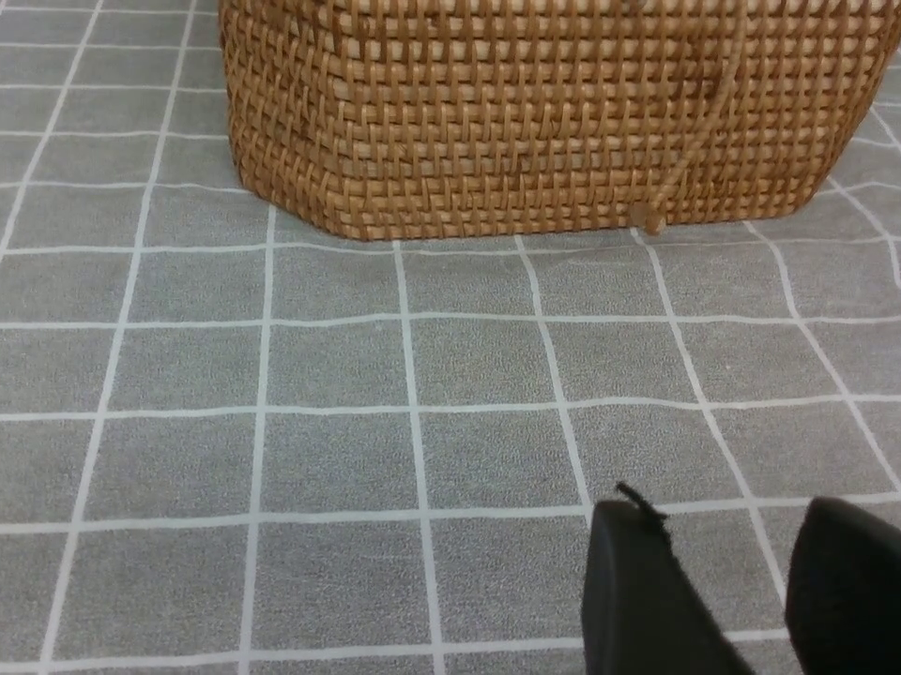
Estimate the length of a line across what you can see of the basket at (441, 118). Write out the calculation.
Actual size: about 24.5 cm
Edge pixels: (229, 120), (861, 120)
Apparent size = 861 - 229 = 632 px
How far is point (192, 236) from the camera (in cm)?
32.5
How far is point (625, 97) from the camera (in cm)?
30.1
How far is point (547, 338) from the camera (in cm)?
29.5
